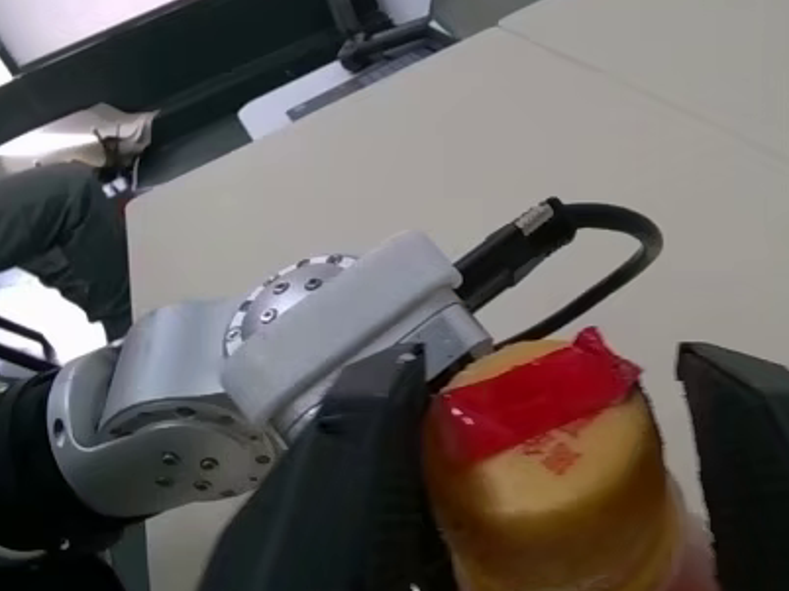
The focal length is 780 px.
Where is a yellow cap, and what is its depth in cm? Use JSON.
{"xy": [558, 546], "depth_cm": 8.3}
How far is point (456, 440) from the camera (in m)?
0.090
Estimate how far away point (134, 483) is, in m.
0.241
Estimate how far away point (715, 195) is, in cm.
43.6
